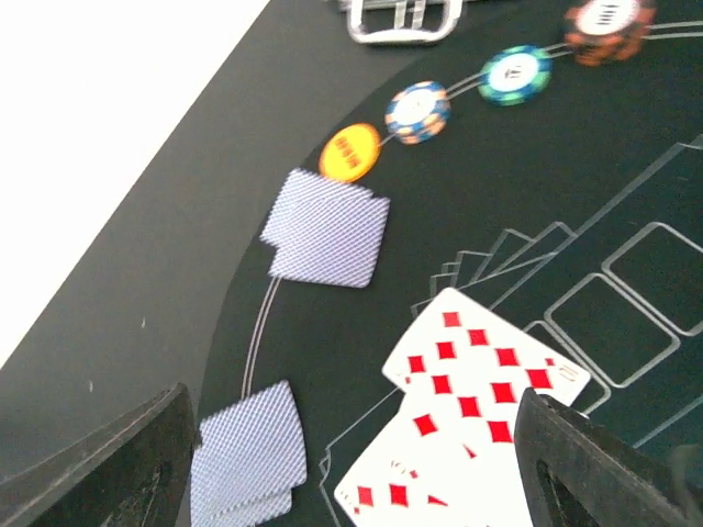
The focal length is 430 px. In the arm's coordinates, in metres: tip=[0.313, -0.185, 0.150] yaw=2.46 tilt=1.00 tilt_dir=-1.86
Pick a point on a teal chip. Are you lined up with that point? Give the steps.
Teal chip: pixel (519, 71)
Spot straight below the gripper: (503, 446)
Gap right in the image ≈ 0.041 m
Gap up in the image ≈ 0.211 m
Image right, in the arm's axes = (cos(yaw), sin(yaw)) = (cos(2.46), sin(2.46)) = (-0.777, 0.630)
Image up, in the arm's axes = (-sin(yaw), cos(yaw)) = (-0.630, -0.777)
Move = gap right × image right + gap up × image up = 0.041 × (-0.777, 0.630) + 0.211 × (-0.630, -0.777) = (-0.165, -0.138) m
Goal = tip + move = (0.313, -0.185) + (-0.165, -0.138) = (0.148, -0.323) m
Length of the move = √((-0.165)² + (-0.138)²) = 0.215 m
Lined up (within 0.02 m)? 0.215 ≥ 0.02, so no
